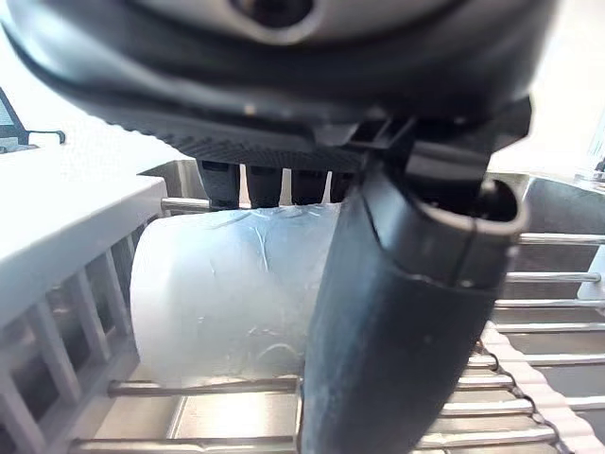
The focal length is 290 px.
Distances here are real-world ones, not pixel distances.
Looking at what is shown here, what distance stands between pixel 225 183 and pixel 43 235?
6.9 cm

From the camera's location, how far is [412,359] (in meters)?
0.06

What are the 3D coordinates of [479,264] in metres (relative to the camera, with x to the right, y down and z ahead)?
(0.031, 0.005, 0.054)

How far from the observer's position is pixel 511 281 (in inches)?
8.46

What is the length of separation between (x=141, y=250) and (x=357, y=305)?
0.07 metres

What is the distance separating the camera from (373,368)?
0.206ft

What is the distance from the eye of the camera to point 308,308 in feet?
0.28

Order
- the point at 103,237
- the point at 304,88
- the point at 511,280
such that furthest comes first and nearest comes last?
the point at 511,280
the point at 103,237
the point at 304,88

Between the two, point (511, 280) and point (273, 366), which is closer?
point (273, 366)

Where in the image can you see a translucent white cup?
[218, 292]

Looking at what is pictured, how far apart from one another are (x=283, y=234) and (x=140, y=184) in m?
0.11

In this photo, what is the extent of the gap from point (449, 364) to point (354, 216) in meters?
0.04

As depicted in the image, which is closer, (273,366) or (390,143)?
(390,143)

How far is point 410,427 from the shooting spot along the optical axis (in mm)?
71

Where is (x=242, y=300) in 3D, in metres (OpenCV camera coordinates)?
(-0.022, 0.019, 0.089)

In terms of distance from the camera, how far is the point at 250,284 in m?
0.09

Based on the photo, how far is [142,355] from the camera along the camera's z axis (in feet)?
0.30

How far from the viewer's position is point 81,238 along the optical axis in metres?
0.12
